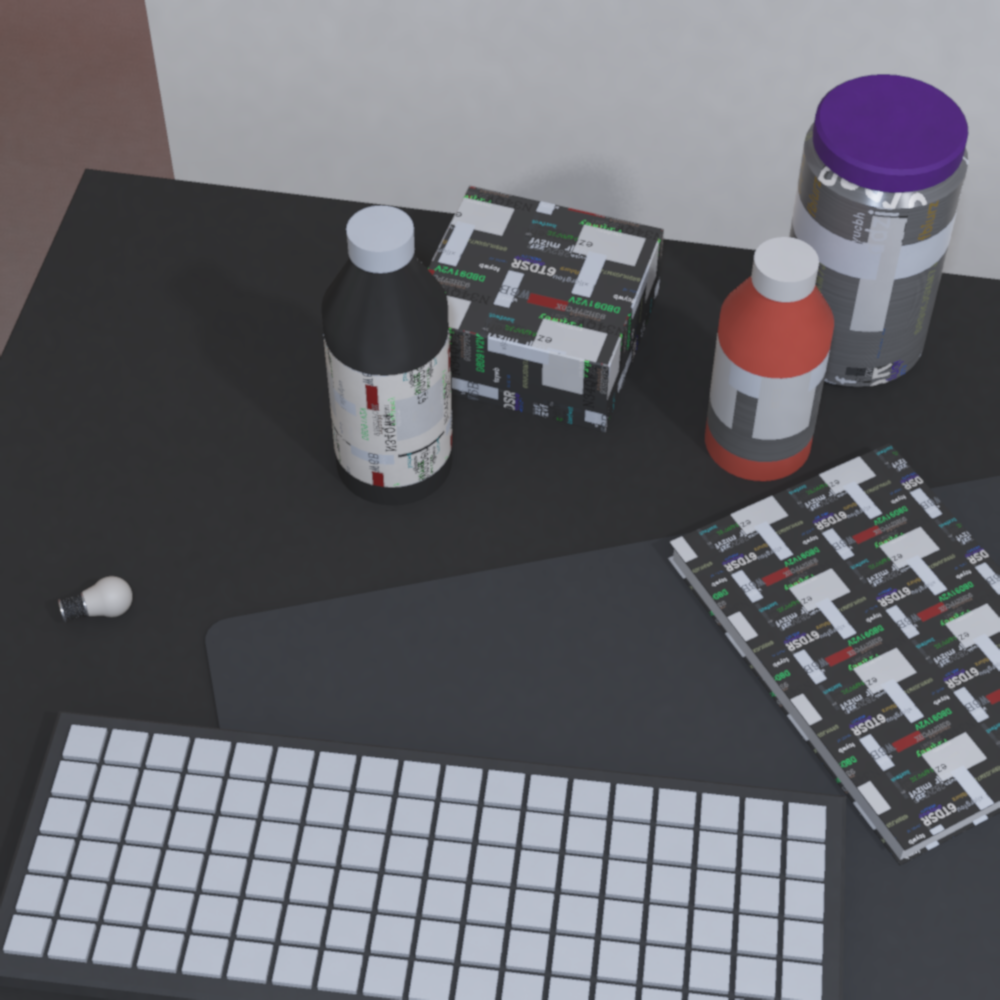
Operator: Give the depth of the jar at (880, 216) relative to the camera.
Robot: 0.948 meters
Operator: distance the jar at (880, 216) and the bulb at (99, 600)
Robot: 0.416 meters
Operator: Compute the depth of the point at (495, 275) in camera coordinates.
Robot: 1.030 meters
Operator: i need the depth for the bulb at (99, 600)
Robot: 0.942 meters
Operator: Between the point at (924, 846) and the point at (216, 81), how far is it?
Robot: 0.710 meters
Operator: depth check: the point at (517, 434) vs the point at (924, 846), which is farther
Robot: the point at (517, 434)
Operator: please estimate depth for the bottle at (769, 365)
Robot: 0.943 meters
